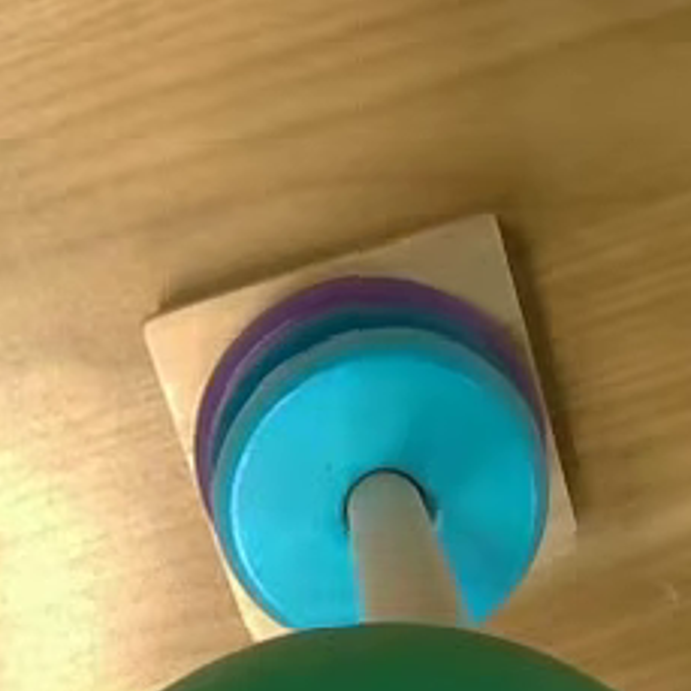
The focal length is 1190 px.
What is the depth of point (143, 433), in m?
0.294
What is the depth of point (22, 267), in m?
0.282
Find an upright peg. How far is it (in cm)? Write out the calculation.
Pixel: (393, 550)
Edges: (355, 563), (437, 543)
Apparent span = √((437 − 355)² + (563 − 543)²) = 84 px
True span ≈ 1.3 cm
Depth = focal length × true span ÷ apparent span = 1190 × 1.3 ÷ 84 = 18.4 cm
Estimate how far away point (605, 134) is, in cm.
28.1
